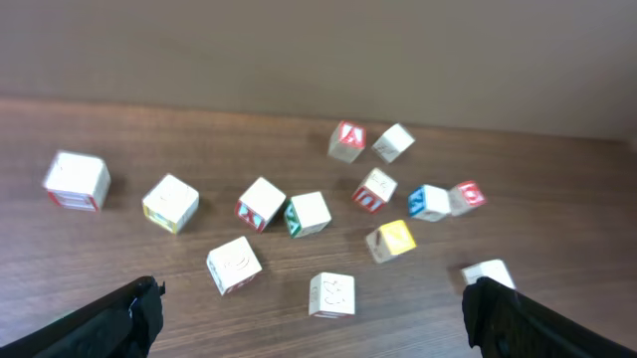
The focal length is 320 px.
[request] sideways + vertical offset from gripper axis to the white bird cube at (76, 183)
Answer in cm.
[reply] Left by 17.5 cm; down by 3.2 cm
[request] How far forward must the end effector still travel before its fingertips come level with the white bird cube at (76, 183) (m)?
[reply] About 0.135 m
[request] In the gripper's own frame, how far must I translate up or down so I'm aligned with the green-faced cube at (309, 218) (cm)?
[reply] Down by 8.3 cm
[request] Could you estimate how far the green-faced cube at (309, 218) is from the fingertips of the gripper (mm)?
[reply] About 188 mm
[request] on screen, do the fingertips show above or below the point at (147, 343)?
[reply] Above
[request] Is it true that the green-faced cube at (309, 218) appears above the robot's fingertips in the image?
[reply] Yes
